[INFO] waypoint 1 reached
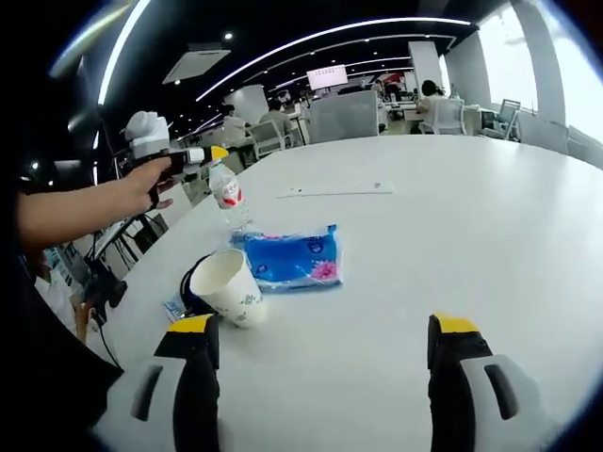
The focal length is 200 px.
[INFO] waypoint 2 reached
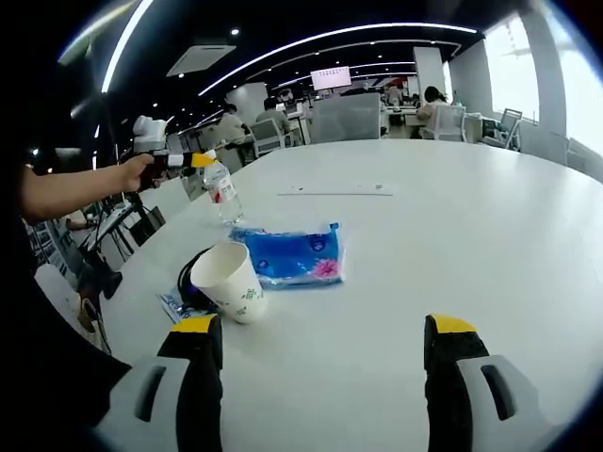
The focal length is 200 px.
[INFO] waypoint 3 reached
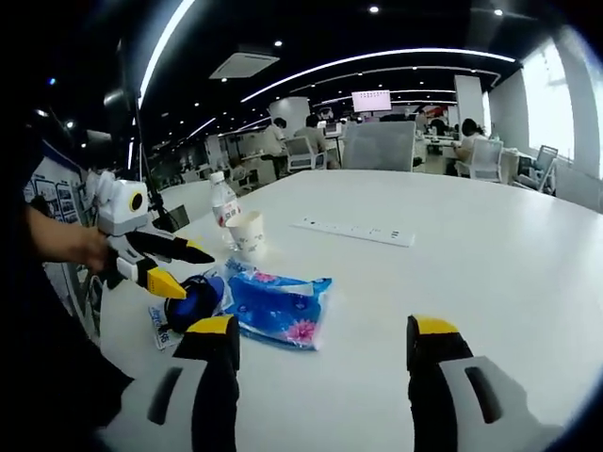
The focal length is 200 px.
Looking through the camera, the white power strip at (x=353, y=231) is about 46.6 cm away.
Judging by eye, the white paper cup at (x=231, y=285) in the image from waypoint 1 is 18.1 cm from the camera.
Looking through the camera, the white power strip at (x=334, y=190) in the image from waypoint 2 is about 45.7 cm away.
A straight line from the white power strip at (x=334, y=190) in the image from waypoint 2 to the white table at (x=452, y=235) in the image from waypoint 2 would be 27.9 cm long.
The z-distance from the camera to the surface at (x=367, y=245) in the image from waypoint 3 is 40.2 cm.
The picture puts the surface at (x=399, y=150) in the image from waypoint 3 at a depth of 78.9 cm.
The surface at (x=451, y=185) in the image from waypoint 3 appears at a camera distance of 54.6 cm.
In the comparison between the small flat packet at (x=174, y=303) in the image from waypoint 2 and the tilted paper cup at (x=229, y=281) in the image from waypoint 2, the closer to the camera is the tilted paper cup.
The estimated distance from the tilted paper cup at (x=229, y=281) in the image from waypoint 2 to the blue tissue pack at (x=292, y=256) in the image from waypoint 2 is 11.0 cm.
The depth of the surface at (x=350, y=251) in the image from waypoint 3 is 39.9 cm.
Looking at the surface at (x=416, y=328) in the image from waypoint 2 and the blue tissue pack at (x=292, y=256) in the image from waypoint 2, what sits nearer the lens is the surface at (x=416, y=328) in the image from waypoint 2.
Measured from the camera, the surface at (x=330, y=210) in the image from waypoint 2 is 39.0 cm away.
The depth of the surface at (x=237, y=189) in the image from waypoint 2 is 62.6 cm.
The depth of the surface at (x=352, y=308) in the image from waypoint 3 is 27.6 cm.
